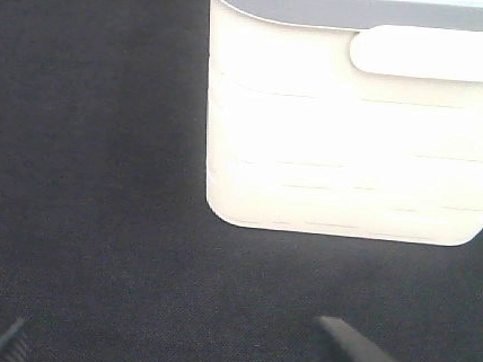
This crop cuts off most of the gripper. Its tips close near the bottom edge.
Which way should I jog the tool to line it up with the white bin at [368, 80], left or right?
right
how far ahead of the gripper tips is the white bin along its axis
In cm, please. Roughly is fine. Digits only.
21
